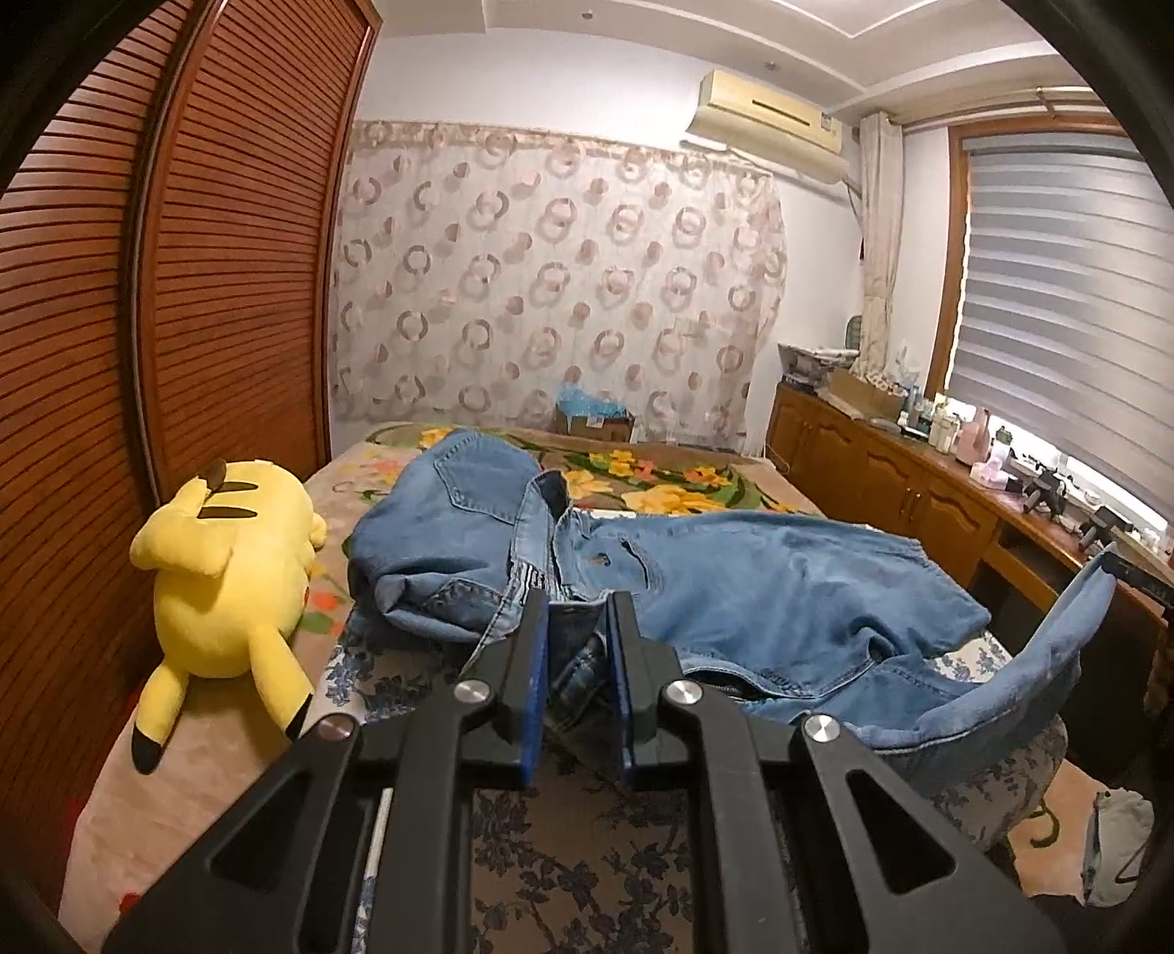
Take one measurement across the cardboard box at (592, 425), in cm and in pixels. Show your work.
Actual size ≈ 35.7 cm
Endpoints: (555, 421), (631, 430)
Size in pixels = sqrt((631 - 555)^2 + (430 - 421)^2) = 77 px
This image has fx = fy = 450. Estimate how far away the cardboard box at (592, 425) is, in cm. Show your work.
Depth = focal length * actual size / size in pixels = 450 * 35.7 / 77 = 208.6 cm
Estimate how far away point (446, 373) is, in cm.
206.4
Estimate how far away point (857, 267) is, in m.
2.037
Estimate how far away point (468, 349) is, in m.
2.035
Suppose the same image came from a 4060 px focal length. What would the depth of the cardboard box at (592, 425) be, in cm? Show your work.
Depth = focal length * actual size / size in pixels = 4060 * 35.7 / 77 = 1882.4 cm
